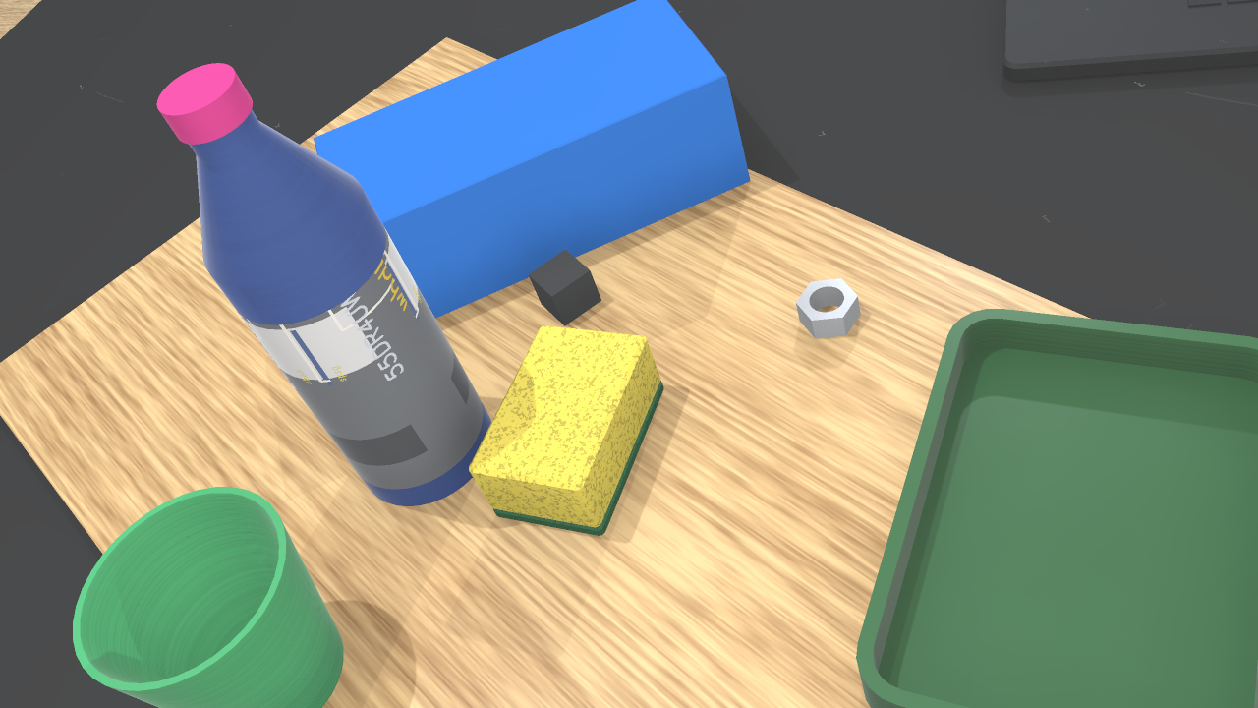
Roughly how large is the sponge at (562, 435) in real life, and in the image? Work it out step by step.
Physical span: about 9.4 cm
Opposite edges: (527, 522), (605, 333)
Span in pixels = sqrt((605 - 527)^2 + (522 - 333)^2) = 204 px
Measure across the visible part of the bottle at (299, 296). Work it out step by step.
Physical span: about 6.6 cm
Opposite edges: (253, 331), (386, 232)
Span in pixels = sqrt((386 - 253)^2 + (331 - 232)^2) = 166 px
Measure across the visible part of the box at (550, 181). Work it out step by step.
Physical span: about 12.1 cm
Opposite edges: (498, 60), (582, 253)
Span in pixels = sqrt((582 - 498)^2 + (253 - 60)^2) = 210 px
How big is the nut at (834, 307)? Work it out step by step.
Physical span: about 2.9 cm
Opposite edges: (798, 312), (858, 305)
Span in pixels = sqrt((858 - 798)^2 + (312 - 305)^2) = 60 px
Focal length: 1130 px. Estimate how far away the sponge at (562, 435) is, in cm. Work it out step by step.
Depth = focal length * physical span / span in pixels = 1130 * 9.4 / 204 = 52.1 cm
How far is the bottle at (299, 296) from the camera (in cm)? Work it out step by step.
Depth = focal length * physical span / span in pixels = 1130 * 6.6 / 166 = 44.9 cm
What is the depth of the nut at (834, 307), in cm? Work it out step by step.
Depth = focal length * physical span / span in pixels = 1130 * 2.9 / 60 = 54.6 cm
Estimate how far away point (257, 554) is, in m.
0.49
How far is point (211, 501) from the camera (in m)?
0.47
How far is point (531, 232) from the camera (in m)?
0.61
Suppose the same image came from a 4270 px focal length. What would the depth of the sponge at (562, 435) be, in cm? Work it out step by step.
Depth = focal length * physical span / span in pixels = 4270 * 9.4 / 204 = 196.8 cm
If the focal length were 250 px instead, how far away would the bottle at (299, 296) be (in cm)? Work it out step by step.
Depth = focal length * physical span / span in pixels = 250 * 6.6 / 166 = 9.9 cm
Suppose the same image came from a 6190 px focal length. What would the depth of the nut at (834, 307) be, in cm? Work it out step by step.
Depth = focal length * physical span / span in pixels = 6190 * 2.9 / 60 = 299.2 cm
